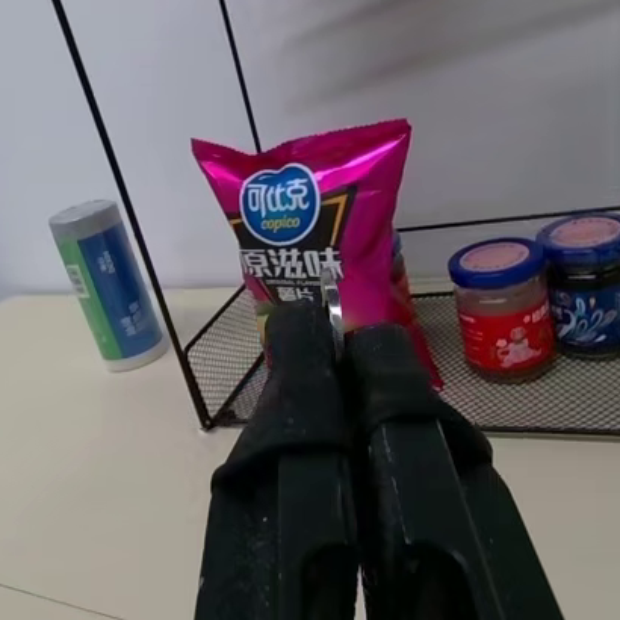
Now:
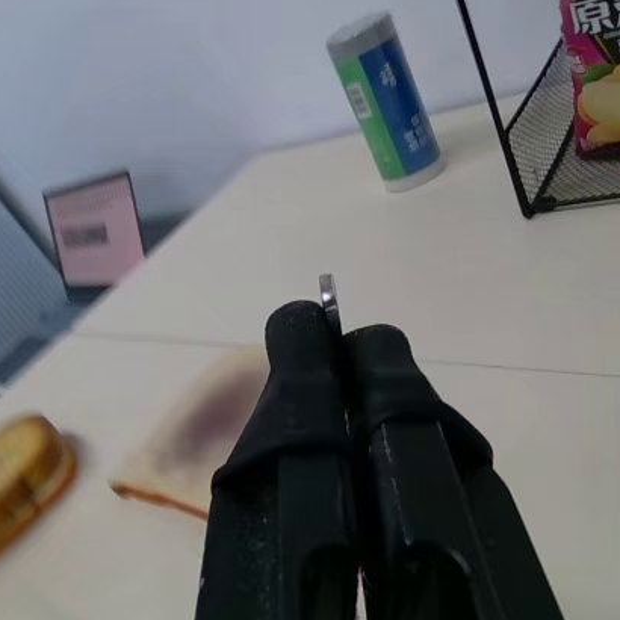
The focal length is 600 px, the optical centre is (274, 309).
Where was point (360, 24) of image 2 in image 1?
[86, 209]
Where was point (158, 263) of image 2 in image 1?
out of view
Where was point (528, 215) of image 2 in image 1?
[207, 428]
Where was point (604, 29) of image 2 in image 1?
[265, 276]
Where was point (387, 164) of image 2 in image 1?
[105, 344]
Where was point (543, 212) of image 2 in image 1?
[222, 426]
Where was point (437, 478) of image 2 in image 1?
on the gripper
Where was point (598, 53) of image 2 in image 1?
[263, 294]
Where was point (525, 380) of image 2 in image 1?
out of view
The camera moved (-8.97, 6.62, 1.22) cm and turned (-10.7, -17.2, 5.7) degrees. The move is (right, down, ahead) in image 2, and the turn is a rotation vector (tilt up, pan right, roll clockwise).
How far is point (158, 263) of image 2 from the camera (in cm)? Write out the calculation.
Match in image 1: out of view, so can't triangulate
Estimated depth ≈ 70.3 cm
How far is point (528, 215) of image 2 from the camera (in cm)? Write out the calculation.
Match in image 1: (207, 428)
Lens distortion: small
Corrected for the turn = (207, 428) rotated by (10.7, 17.2, -5.7) degrees = (395, 312)
Shift in x = 395 - 528 = -133 px
Pixels from centre = 395 - 274 = 121 px
Depth = (focal length · move right - pixels from centre · move ahead) / shift = (600 · (-8.97) - 121 · 1.22) / (-133) = (-5382 - 147.62) / (-133) = -5529.62 / (-133) = 41.6 cm
